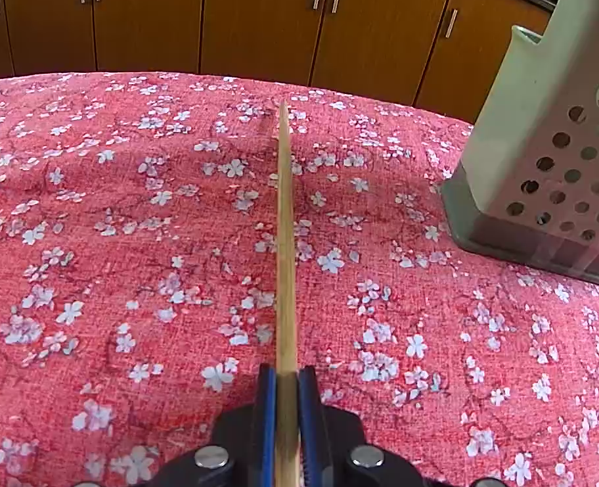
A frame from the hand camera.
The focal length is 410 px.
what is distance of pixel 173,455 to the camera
3.9 inches.
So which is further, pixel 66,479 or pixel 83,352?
Pixel 83,352.
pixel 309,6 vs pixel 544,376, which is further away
Pixel 309,6.
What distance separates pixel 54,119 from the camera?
8.2 inches.
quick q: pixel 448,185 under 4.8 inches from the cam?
No.
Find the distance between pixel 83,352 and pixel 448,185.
7.6 inches.
